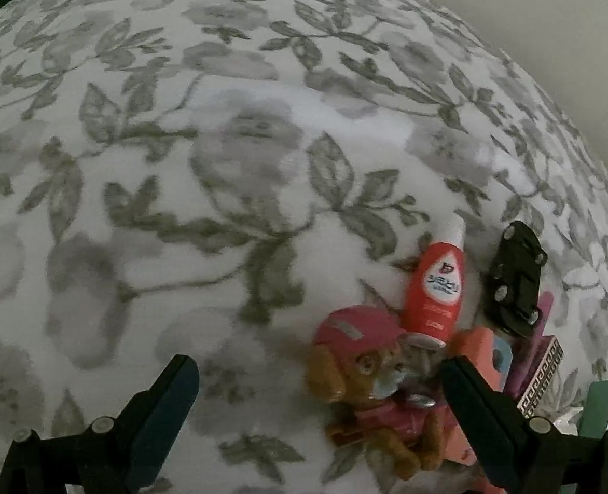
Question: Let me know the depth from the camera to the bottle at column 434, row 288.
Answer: 14.1cm

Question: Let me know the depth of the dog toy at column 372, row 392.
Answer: 10.6cm

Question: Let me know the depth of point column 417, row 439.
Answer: 10.7cm

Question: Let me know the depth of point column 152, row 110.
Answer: 15.8cm

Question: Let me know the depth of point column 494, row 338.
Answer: 13.9cm

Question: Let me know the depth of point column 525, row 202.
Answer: 19.4cm

